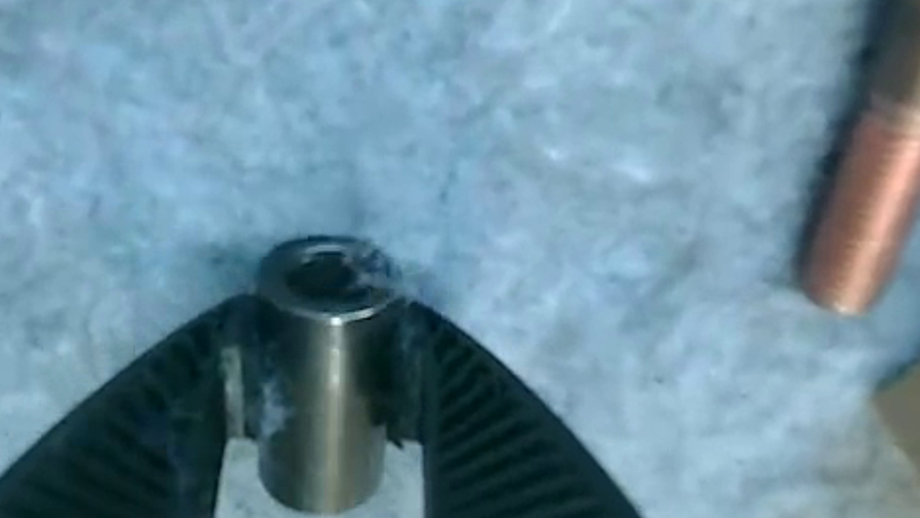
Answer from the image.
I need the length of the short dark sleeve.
approx. 3.6cm
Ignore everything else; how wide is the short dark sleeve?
approx. 2.2cm
